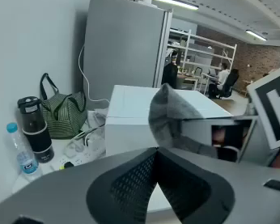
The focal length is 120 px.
Could you tell me how far apart the surface at column 67, row 152 and the surface at column 187, row 167 really are? Answer in millimetres. Number only.
529
Could you tell me how far apart the surface at column 46, row 72 and the surface at column 69, row 78 really are? Answer in millimetres. Number only.
251
Could you tell me how far apart the surface at column 206, row 166 and the surface at column 209, row 179 really are? Answer in millimetres. Number only.
16
How far does the camera sit from the surface at column 54, row 15? Answer in millimetres. Number only.
415
In terms of depth, which comes first from the camera: the surface at column 187, row 167 or the surface at column 67, row 152?
surface at column 187, row 167
Which one is more distant from the lens: the surface at column 206, row 166 or the surface at column 69, row 78?
surface at column 69, row 78
